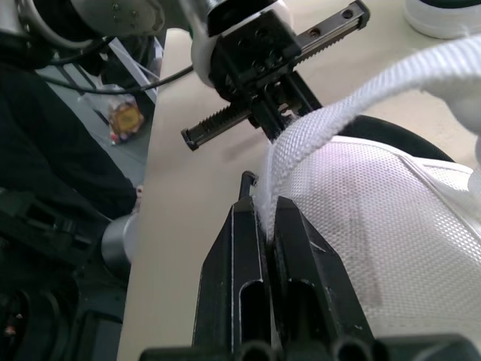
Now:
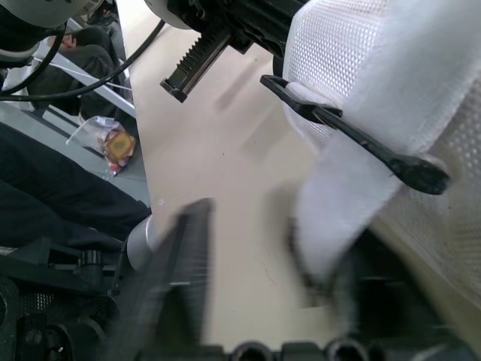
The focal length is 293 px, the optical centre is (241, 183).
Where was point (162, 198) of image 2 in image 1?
[151, 220]
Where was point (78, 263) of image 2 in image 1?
[52, 226]
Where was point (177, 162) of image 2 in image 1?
[173, 194]
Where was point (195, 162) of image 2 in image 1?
[187, 200]
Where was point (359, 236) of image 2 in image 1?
on the gripper
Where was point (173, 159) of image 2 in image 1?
[170, 190]
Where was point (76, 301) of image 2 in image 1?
[41, 262]
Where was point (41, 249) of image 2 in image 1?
[24, 201]
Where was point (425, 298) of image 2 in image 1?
on the gripper
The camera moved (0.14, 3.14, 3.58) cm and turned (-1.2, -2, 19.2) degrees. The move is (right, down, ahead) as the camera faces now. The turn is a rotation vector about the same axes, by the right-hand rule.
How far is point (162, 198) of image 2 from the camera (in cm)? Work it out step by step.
Same point in image 1: (151, 220)
Lens distortion: small
Corrected for the turn = (151, 220) rotated by (1.2, 2, -19.2) degrees = (178, 239)
Parallax in y = 239 - 198 = 41 px
Pixels from centre = 239 - 183 = 56 px
Depth = (focal length * move down - pixels from centre * move ahead) / parallax = (293 * 3.14 - 56 * 3.58) / 41 = (920.02 - 200.48) / 41 = 719.54 / 41 = 17.5 cm
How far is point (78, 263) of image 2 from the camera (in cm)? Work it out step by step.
Same point in image 1: (52, 226)
Lens distortion: small
Corrected for the turn = (52, 226) rotated by (1.2, 2, -19.2) degrees = (90, 276)
Parallax in y = 276 - 263 = 13 px
Pixels from centre = 276 - 183 = 93 px
Depth = (focal length * move down - pixels from centre * move ahead) / parallax = (293 * 3.14 - 93 * 3.58) / 13 = (920.02 - 332.94) / 13 = 587.08 / 13 = 45.2 cm
